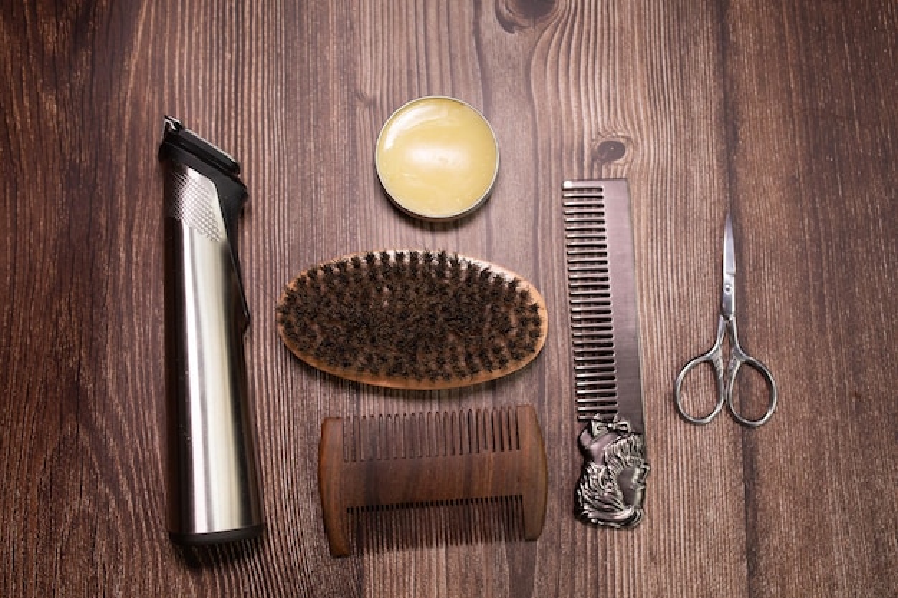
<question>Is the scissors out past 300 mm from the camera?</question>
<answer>Yes</answer>
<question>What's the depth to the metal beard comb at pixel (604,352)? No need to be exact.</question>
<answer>536 mm</answer>
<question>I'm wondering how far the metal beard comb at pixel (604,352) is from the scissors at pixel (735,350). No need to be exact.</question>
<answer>59 mm</answer>
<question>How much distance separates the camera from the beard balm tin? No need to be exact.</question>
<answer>534 mm</answer>
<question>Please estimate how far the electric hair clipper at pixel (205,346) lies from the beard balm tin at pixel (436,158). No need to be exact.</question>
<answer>131 mm</answer>
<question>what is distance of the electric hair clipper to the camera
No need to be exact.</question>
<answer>510 mm</answer>
